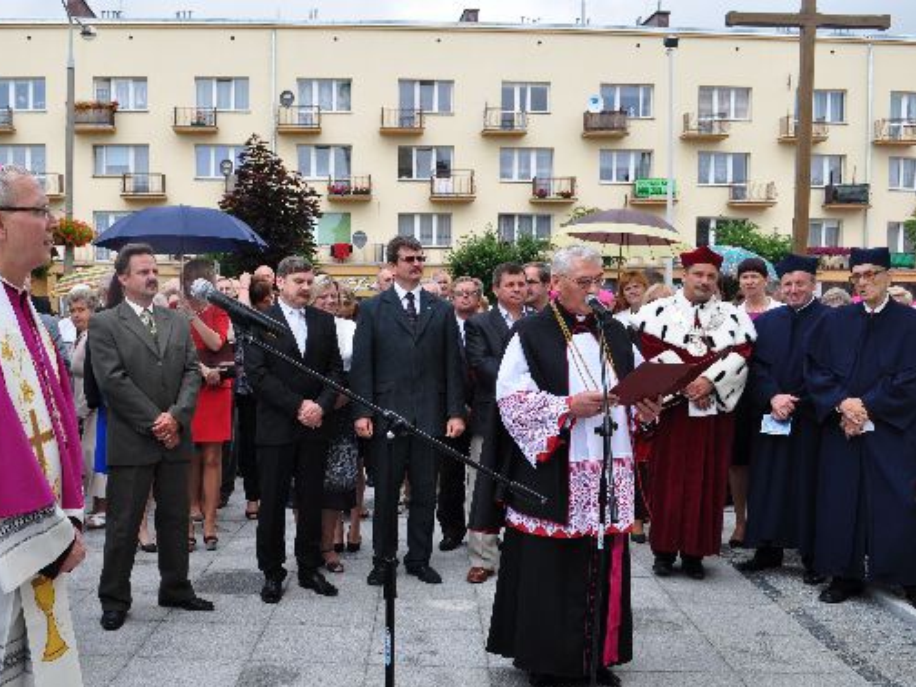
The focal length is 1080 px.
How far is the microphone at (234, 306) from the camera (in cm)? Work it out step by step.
Opposite edges: (193, 280), (282, 332)
Physical size parallel to the image plane ≈ 38.5 cm
Size in pixels = √((282 − 193)² + (332 − 280)²) = 103 px
Depth = focal length × physical size ÷ size in pixels = 1080 × 38.5 ÷ 103 = 403.7 cm
